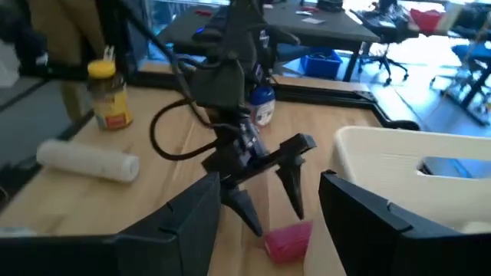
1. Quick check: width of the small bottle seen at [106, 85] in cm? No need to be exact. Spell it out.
seven centimetres
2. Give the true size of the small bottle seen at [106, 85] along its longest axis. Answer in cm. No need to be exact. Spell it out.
fourteen centimetres
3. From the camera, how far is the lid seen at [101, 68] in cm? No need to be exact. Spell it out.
forty-eight centimetres
